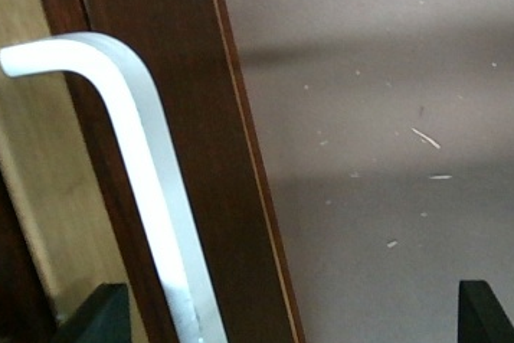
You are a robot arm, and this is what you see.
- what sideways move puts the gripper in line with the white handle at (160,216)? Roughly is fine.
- Left: 3 cm.
